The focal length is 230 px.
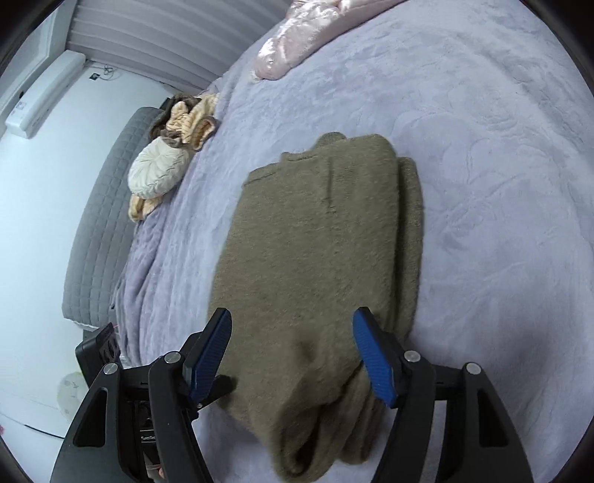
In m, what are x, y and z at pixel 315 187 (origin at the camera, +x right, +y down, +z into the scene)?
(0.021, -0.058, 0.190)

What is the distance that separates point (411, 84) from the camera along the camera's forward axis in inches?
6.23

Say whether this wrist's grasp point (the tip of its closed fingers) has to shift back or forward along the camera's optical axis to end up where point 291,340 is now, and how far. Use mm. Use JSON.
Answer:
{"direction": "forward", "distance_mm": 32}

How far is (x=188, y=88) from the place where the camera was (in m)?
1.595

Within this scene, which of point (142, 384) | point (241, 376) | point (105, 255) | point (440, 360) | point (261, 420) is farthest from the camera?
point (105, 255)

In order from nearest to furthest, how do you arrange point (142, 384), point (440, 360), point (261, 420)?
point (142, 384) < point (440, 360) < point (261, 420)

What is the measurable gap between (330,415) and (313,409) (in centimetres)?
1.3

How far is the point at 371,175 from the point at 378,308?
0.091m

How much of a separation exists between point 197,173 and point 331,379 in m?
0.660

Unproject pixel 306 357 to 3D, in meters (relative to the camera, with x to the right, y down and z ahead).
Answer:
(0.011, 0.071, 0.146)

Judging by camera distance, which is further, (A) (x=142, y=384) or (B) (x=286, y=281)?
(B) (x=286, y=281)

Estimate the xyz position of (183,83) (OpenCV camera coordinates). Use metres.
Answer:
(-1.008, -1.599, 1.517)

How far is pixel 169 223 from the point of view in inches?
29.49

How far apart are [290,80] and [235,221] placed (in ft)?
1.080

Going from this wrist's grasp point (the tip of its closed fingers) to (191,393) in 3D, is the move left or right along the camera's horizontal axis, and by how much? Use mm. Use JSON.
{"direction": "left", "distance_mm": 35}

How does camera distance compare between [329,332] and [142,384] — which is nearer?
[142,384]

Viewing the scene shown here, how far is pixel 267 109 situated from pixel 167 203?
0.698 meters

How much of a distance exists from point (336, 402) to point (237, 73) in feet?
3.932

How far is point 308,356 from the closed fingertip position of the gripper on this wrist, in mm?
39

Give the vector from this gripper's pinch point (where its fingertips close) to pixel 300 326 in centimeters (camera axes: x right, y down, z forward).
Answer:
(0.6, 1.6, 3.3)

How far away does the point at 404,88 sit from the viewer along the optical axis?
16.4cm

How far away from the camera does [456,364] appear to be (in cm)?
9.8

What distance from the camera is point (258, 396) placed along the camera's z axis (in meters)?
0.156

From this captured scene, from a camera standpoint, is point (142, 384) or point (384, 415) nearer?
point (142, 384)

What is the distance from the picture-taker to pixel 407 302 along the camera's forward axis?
0.133 metres

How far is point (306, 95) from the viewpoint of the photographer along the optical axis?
288 millimetres

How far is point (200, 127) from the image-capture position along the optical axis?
643mm
